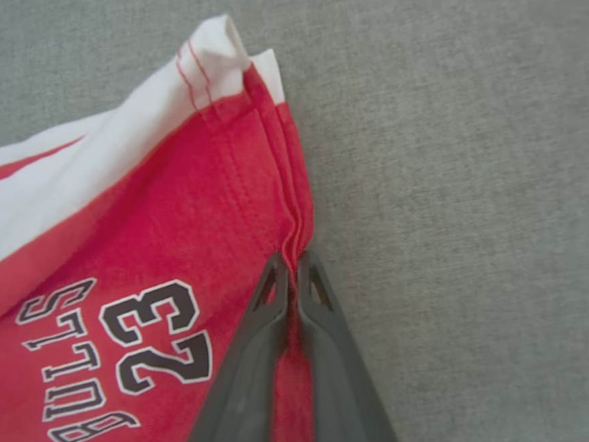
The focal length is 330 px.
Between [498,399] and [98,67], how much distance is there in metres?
0.184

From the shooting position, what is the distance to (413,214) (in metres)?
0.105

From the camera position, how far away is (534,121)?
0.103 metres

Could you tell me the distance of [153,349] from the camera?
0.105 metres

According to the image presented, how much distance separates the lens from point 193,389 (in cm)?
10.2

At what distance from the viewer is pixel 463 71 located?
10.8cm

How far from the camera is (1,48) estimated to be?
0.139 meters

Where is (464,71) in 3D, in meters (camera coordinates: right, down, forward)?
(0.057, -0.050, 0.108)

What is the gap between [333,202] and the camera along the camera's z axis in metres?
0.109

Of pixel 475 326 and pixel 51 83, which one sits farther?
pixel 51 83

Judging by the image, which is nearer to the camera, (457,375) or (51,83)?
(457,375)

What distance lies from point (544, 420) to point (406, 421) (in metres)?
0.042

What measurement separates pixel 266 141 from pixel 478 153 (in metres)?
0.068

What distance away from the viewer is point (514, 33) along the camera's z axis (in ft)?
0.354

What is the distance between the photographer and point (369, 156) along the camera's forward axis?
0.109 metres

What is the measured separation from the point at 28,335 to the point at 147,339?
4.4cm

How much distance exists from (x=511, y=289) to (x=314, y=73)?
9.6cm

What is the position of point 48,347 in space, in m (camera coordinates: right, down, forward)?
(-0.083, 0.043, 0.110)

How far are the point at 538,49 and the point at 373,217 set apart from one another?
8.0cm

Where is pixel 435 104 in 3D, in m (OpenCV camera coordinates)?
(0.047, -0.039, 0.108)
